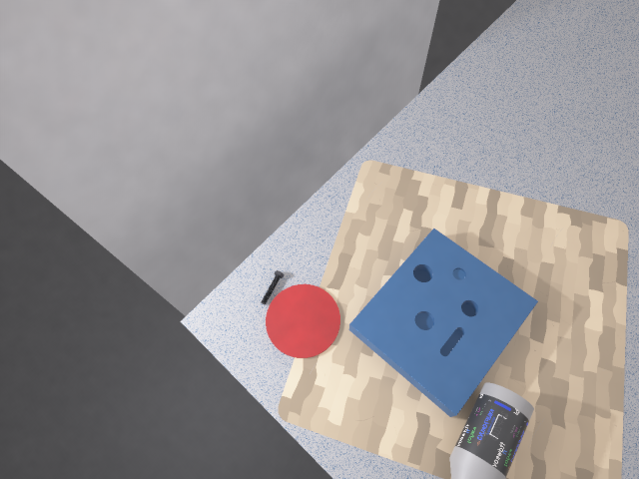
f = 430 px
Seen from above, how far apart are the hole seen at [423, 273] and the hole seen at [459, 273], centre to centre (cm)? About 4.7 cm.
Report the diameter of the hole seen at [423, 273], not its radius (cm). About 2.6 cm.
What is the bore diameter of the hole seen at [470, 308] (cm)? About 2.2 cm.
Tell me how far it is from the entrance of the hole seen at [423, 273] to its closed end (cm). About 1.9 cm.
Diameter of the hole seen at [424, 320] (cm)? About 2.5 cm.
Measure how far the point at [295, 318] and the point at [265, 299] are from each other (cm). About 4.9 cm.
